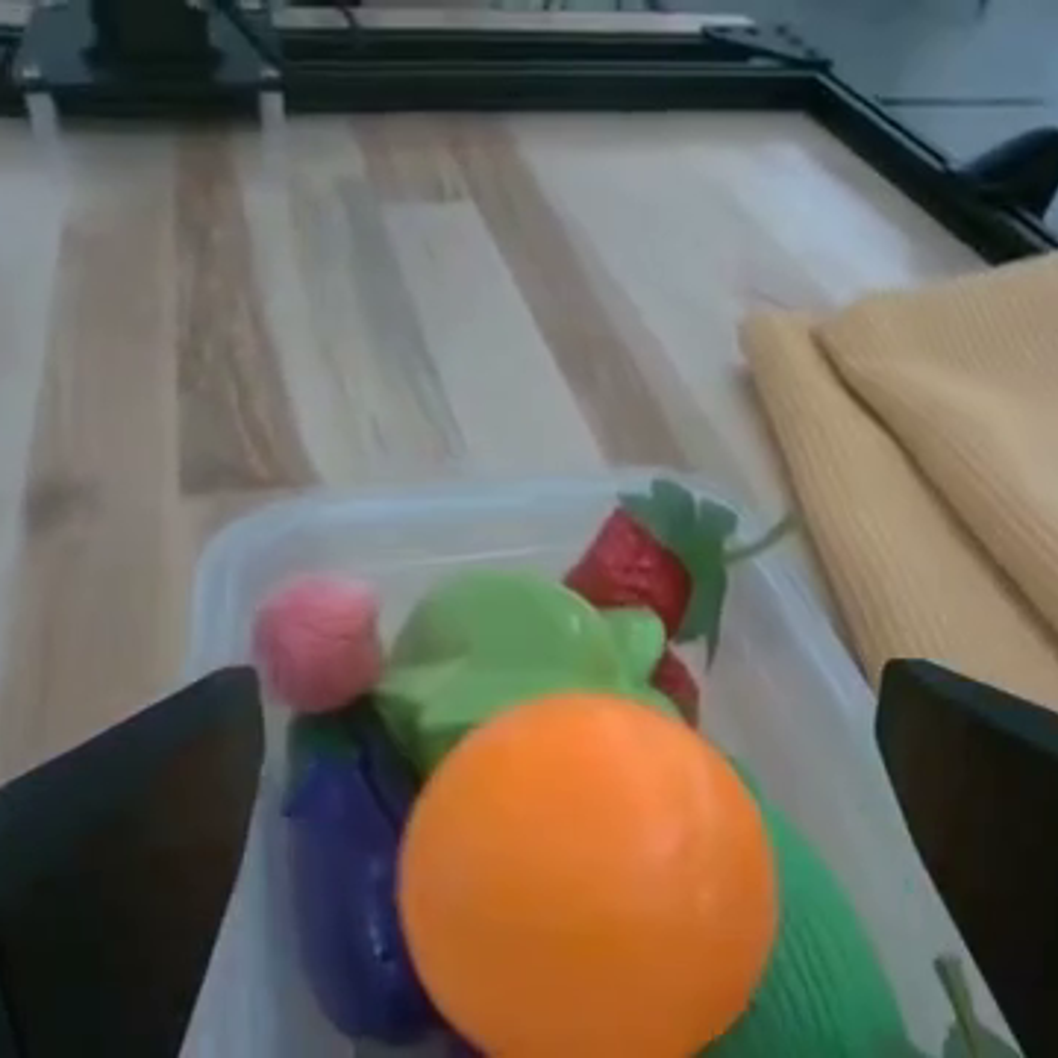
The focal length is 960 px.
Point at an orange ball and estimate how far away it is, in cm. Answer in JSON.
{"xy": [586, 853], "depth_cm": 12.3}
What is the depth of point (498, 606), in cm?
18.0
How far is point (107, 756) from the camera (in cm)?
8.1
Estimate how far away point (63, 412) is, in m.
0.303
